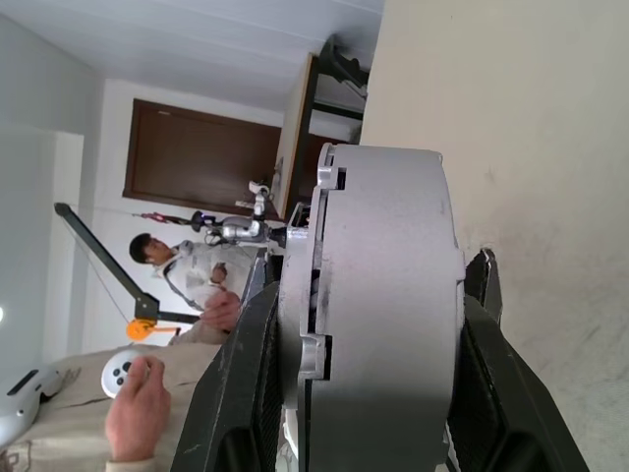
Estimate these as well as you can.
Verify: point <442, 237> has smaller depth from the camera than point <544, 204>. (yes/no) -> Yes.
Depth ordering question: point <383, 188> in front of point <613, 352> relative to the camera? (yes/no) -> Yes.
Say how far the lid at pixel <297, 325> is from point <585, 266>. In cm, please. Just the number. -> 18
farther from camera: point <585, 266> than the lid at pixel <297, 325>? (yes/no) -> Yes.
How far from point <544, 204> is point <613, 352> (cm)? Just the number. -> 9
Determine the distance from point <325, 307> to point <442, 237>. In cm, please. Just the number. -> 3
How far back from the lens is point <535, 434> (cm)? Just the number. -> 6
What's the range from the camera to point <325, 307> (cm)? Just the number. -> 7
